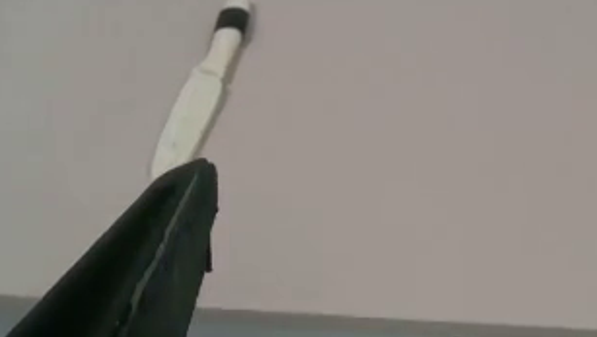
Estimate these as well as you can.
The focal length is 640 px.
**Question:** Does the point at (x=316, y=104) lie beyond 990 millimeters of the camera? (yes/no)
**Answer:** no

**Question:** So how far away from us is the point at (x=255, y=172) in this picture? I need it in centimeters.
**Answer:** 41.3 centimeters

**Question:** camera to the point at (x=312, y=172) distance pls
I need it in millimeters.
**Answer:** 407 millimeters

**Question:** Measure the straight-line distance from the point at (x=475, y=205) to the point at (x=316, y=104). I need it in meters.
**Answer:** 0.137 meters

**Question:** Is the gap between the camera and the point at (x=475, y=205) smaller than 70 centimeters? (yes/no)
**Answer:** yes

